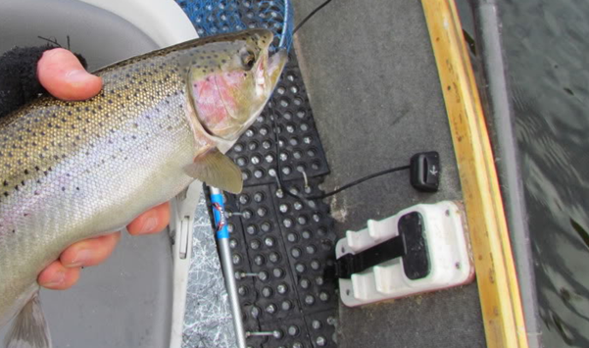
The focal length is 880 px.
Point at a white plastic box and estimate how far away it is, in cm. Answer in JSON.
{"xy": [393, 272], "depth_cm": 111.4}
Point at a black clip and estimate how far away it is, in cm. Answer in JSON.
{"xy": [392, 251], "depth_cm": 109.8}
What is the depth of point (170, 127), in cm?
88.6
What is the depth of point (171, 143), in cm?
88.4
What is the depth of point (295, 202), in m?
1.291
